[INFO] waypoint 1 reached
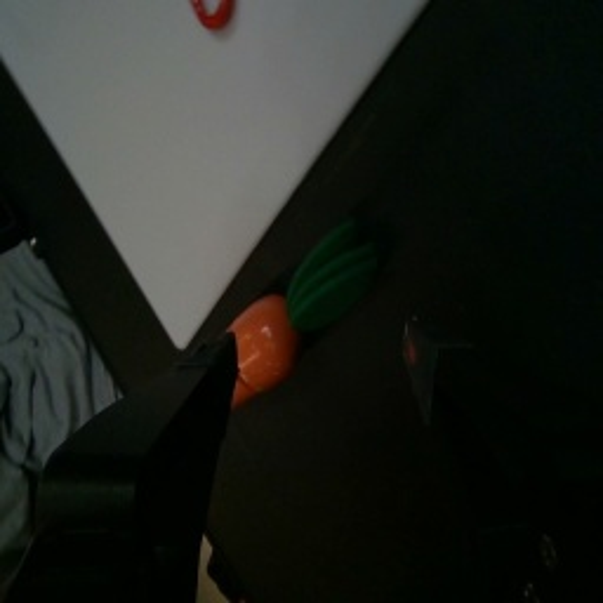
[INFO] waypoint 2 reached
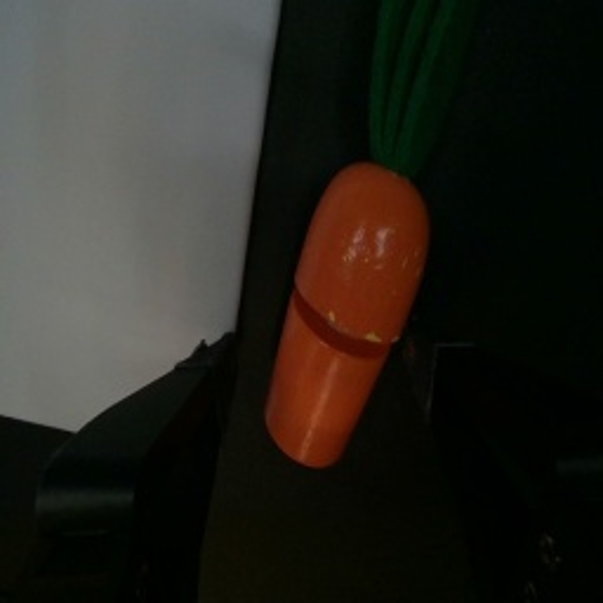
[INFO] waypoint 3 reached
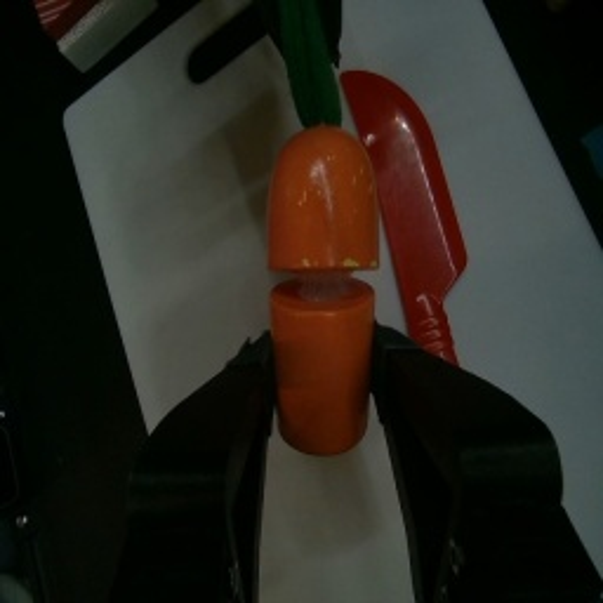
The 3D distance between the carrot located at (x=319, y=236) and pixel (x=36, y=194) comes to 0.261 meters.
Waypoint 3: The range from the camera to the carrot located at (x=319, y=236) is 0.109 meters.
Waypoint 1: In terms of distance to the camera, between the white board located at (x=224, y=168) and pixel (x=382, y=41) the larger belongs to the white board located at (x=224, y=168).
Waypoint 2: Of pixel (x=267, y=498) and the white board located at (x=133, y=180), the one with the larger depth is pixel (x=267, y=498).
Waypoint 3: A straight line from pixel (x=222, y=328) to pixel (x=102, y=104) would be 0.158 meters long.
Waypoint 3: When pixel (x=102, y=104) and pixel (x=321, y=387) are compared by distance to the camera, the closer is pixel (x=321, y=387).
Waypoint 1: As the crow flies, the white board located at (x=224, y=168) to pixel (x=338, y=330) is 0.095 meters.
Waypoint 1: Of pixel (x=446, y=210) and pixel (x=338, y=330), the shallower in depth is pixel (x=446, y=210).
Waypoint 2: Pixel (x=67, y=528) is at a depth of 0.070 meters.
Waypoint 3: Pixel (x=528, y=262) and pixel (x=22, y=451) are 0.329 meters apart.
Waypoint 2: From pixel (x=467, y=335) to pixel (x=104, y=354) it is 0.148 meters.
